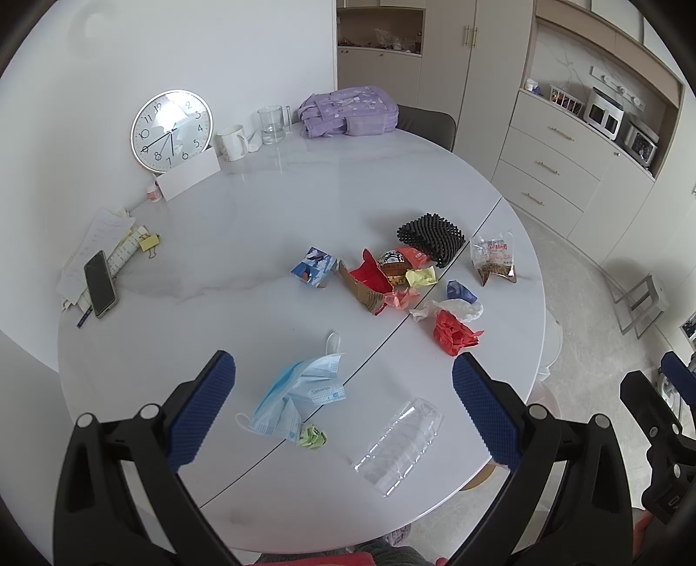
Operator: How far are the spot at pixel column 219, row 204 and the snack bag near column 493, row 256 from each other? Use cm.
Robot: 62.5
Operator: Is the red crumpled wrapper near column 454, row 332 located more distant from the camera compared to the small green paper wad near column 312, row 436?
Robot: Yes.
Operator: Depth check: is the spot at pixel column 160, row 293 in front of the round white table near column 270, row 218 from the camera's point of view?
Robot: Yes.
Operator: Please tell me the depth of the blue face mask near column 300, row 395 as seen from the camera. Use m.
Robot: 0.340
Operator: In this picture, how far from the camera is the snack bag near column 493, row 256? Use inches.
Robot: 17.4
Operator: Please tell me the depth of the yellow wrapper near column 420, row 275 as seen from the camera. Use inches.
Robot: 17.3
